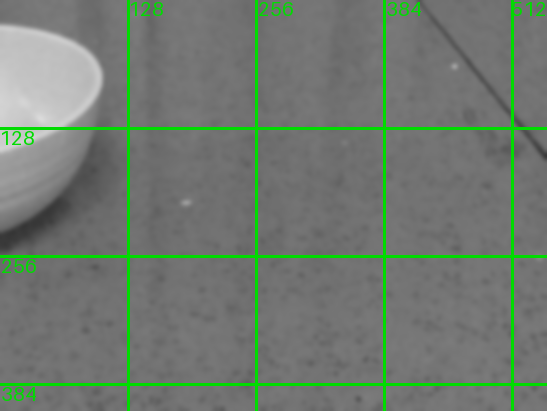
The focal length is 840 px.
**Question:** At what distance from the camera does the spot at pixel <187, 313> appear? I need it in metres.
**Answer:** 0.297

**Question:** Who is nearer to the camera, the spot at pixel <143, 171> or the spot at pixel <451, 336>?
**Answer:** spot at pixel <451, 336>

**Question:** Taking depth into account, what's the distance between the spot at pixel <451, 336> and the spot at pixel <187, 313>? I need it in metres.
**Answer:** 0.091

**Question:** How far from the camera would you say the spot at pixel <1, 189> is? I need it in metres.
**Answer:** 0.282

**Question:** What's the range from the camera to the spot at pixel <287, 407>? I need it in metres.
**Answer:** 0.263

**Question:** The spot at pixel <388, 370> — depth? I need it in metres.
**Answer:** 0.281

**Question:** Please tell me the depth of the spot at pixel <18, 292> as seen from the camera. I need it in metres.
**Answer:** 0.302

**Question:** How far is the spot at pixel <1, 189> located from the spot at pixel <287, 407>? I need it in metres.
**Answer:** 0.121

